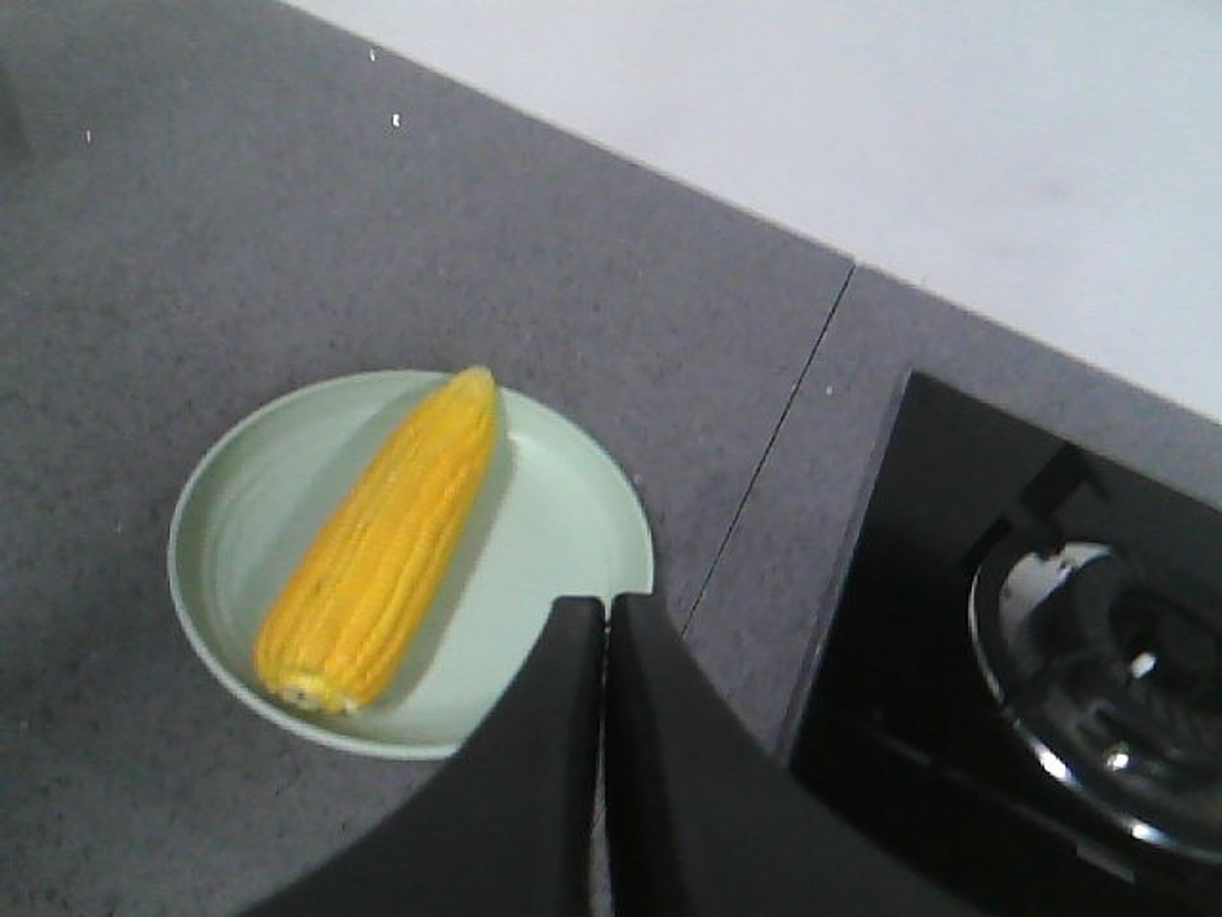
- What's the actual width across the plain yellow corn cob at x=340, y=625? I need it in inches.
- 1.9 in
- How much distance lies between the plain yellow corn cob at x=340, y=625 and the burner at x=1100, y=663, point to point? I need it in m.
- 0.324 m
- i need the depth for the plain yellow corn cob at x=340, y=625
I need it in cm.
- 34.0 cm
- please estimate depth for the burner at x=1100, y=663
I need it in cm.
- 41.9 cm
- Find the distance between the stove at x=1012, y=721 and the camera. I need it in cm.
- 42.2 cm
